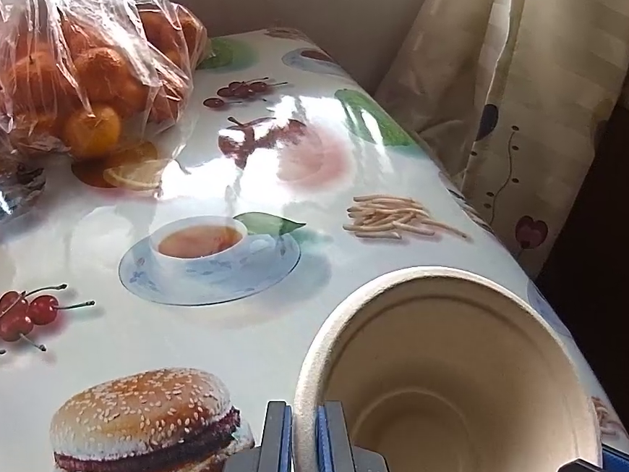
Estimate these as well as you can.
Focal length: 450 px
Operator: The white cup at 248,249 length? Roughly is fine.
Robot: Approx. 8 cm.
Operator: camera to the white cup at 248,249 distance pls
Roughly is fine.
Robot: Approx. 27 cm.
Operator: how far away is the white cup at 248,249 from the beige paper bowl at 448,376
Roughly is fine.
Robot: Approx. 15 cm.
